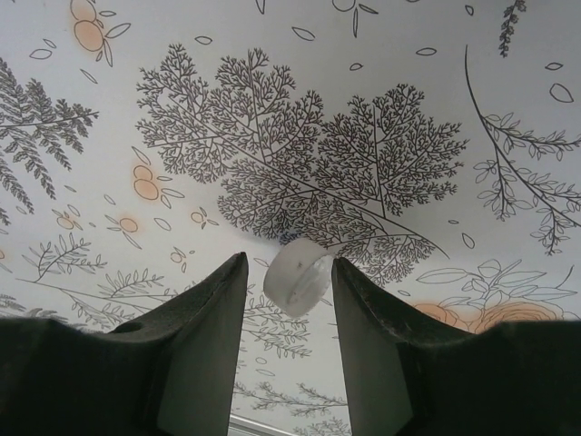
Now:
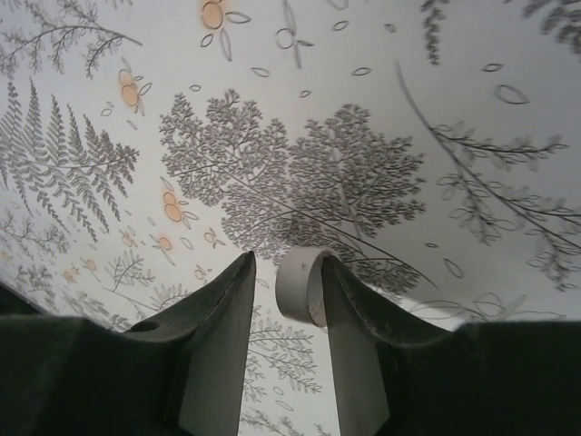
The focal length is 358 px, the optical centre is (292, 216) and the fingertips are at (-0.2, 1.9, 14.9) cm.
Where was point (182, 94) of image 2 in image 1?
[181, 45]
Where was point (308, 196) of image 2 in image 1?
[335, 175]
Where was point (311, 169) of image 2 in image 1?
[345, 148]
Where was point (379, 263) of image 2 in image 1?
[399, 239]
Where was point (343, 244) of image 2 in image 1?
[365, 222]
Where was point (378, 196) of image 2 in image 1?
[412, 177]
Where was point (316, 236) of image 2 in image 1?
[336, 214]
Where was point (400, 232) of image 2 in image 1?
[427, 211]
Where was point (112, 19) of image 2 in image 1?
out of view
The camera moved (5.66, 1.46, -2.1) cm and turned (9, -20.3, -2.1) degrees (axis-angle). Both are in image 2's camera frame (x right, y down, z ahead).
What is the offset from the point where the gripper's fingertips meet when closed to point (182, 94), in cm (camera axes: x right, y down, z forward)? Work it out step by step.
Match in image 1: (181, 45)
Lens distortion: small
With the camera's turn undone = (181, 45) rotated by (-9, 20.3, 2.1) degrees = (319, 114)
Shift in x = 319 − 182 = 137 px
Pixels from centre = 319 − 292 = 27 px
Depth = (focal length × move right − pixels from centre × move ahead) ÷ shift = (358 × 5.66 − 27 × (-2.1)) ÷ 137 = (2026.28 − (-56.7)) ÷ 137 = 2082.98 ÷ 137 = 15.2 cm
Right of the camera = (x − centre x) × depth ÷ focal length = (182 − 292) × 15.2 ÷ 358 = -4.7 cm
Down from the camera = (y − centre y) × depth ÷ focal length = (94 − 216) × 15.2 ÷ 358 = -5.2 cm
Offset = (right, down, depth) − fingertips = (-4.7, -5.2, 15.2) − (-0.2, 1.9, 14.9) = (-4.5, -7.1, 0.3) cm
Between the fingers? no
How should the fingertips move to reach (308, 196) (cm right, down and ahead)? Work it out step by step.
Match in image 1: (335, 175)
Lens distortion: small
With the camera's turn undone = (335, 175) rotated by (-9, 20.3, 2.1) degrees = (476, 235)
Shift in x = 476 − 308 = 168 px
Pixels from centre = 476 − 292 = 184 px
Depth = (focal length × move right − pixels from centre × move ahead) ÷ shift = (358 × 5.66 − 184 × (-2.1)) ÷ 168 = (2026.28 − (-386.4)) ÷ 168 = 2412.68 ÷ 168 = 14.4 cm
Right of the camera = (x − centre x) × depth ÷ focal length = (308 − 292) × 14.4 ÷ 358 = 0.6 cm
Down from the camera = (y − centre y) × depth ÷ focal length = (196 − 216) × 14.4 ÷ 358 = -0.8 cm
Offset = (right, down, depth) − fingertips = (0.6, -0.8, 14.4) − (-0.2, 1.9, 14.9) = (0.8, -2.7, -0.5) cm
Between the fingers? no
